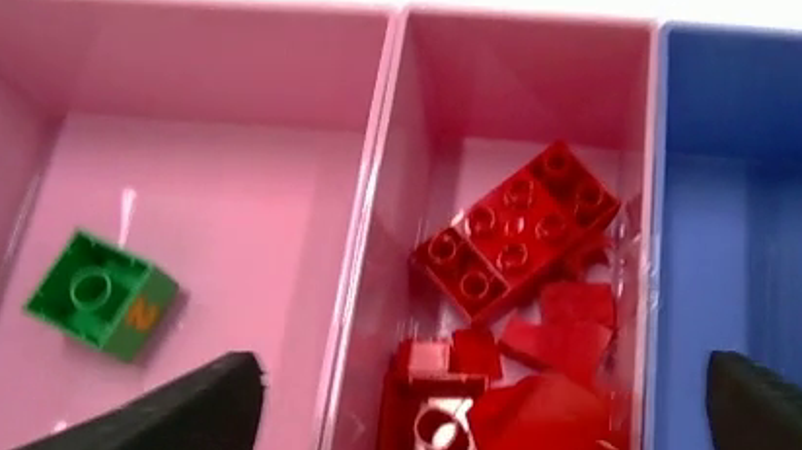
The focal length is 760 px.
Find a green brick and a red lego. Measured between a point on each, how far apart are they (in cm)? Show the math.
Green brick: at (102, 295), depth ≈ 24.9 cm
Red lego: at (499, 250), depth ≈ 24.3 cm
Gap in the image plane ≈ 13.2 cm
Depth gap = 24.9 − 24.3 = 0.6 cm
Distance = √(gap in the image plane² + depth gap²) = √(13.2² + 0.6²) = 13.2 cm
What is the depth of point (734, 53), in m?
0.221
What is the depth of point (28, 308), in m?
0.238
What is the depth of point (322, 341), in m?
0.256
